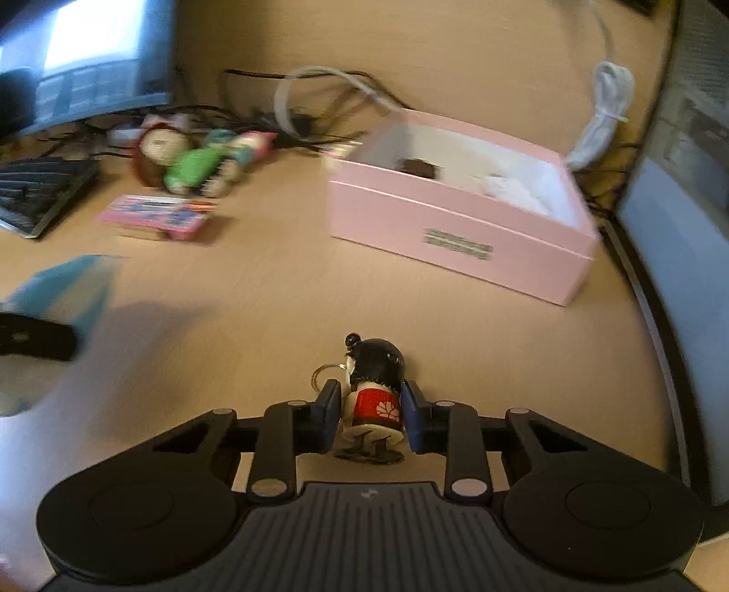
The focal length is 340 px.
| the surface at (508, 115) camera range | 34.8 cm |
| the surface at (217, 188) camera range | 29.7 cm |
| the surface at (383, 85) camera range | 36.3 cm |
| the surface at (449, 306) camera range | 23.3 cm |
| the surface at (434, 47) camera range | 31.2 cm |
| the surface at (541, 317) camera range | 23.6 cm |
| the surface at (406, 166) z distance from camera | 28.3 cm |
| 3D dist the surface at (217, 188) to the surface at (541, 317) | 31.5 cm |
